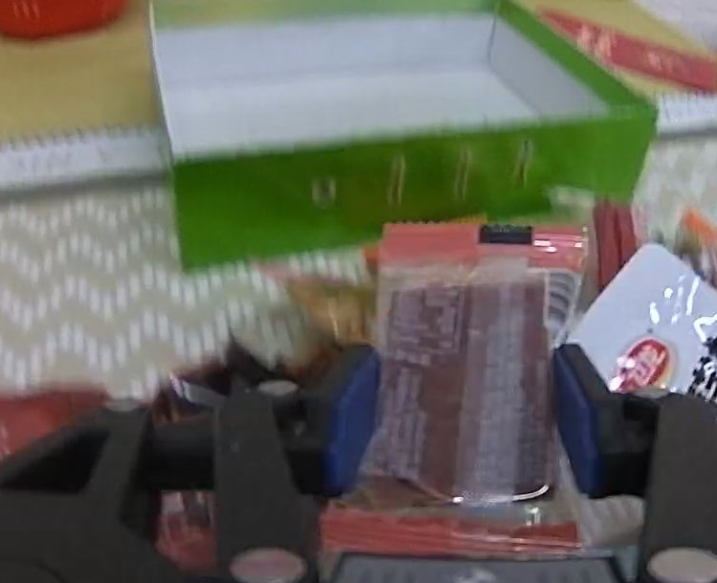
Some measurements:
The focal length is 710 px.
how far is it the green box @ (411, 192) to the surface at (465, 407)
Roughly 224mm
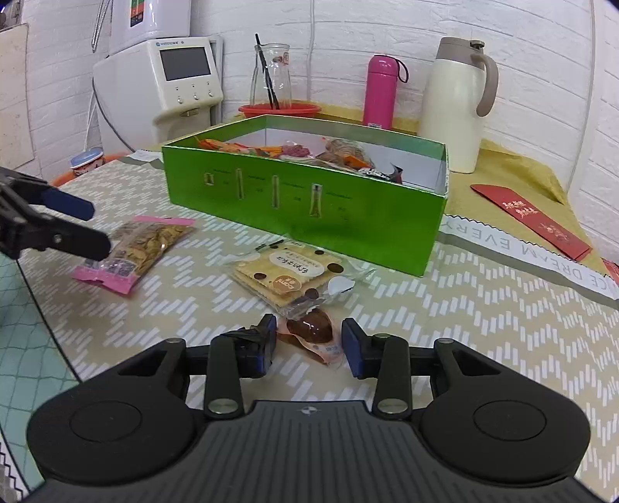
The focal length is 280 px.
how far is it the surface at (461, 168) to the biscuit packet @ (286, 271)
Roughly 448mm
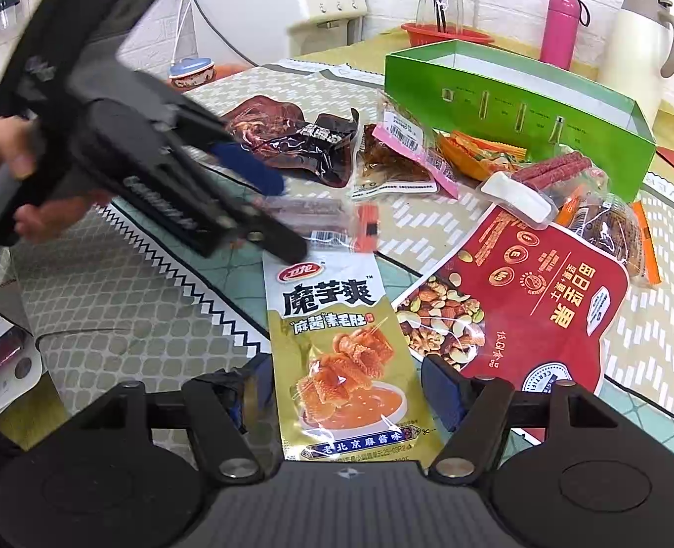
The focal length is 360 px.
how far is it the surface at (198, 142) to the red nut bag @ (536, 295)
Roughly 227mm
